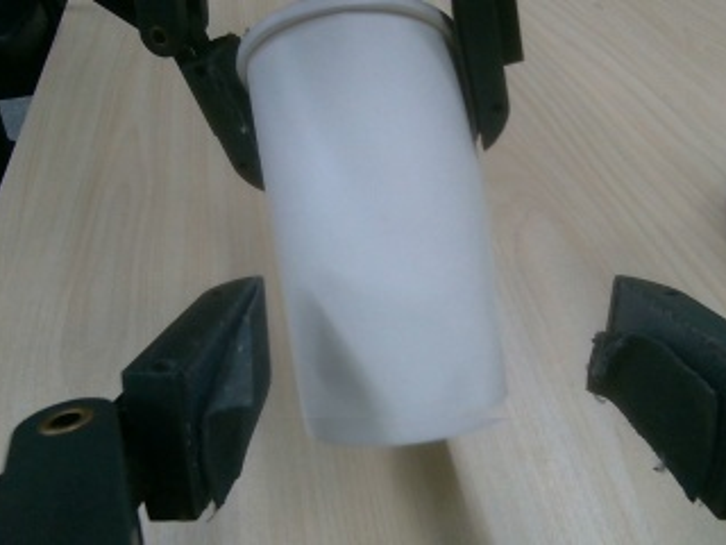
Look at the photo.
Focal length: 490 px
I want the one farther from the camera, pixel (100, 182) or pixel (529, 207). pixel (100, 182)
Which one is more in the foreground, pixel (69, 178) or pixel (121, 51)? pixel (69, 178)
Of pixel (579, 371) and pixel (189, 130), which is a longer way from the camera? pixel (189, 130)
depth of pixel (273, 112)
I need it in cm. roughly 11.4 cm
